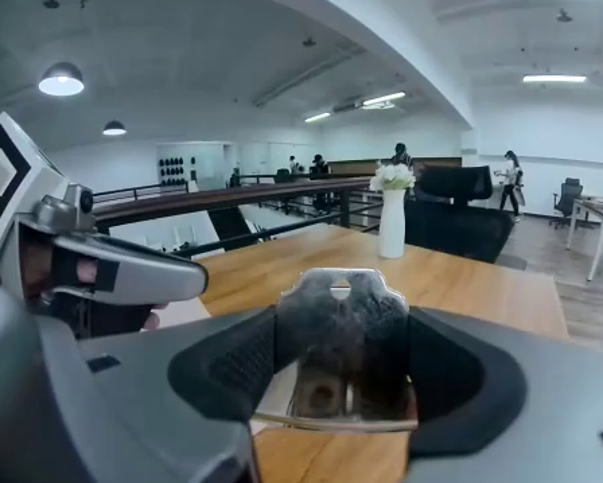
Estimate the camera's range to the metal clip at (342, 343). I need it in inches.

3.5 in from the camera.

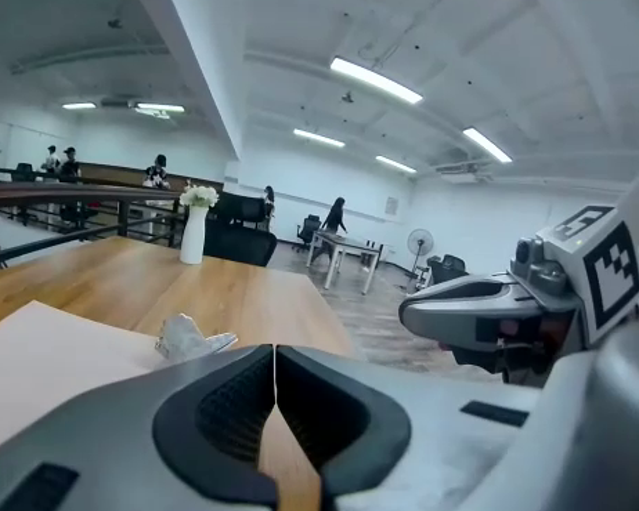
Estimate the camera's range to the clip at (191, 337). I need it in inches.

9.7 in from the camera.

